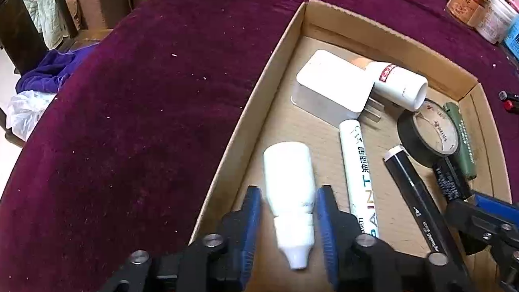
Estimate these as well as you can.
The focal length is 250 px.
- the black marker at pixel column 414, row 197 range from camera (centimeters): 13.9
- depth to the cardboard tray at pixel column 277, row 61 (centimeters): 15.9
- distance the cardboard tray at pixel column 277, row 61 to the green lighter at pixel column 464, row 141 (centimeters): 17.5
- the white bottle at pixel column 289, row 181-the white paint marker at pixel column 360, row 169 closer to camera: white bottle
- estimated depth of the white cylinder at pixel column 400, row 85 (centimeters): 15.8
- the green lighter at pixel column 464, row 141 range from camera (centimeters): 17.9
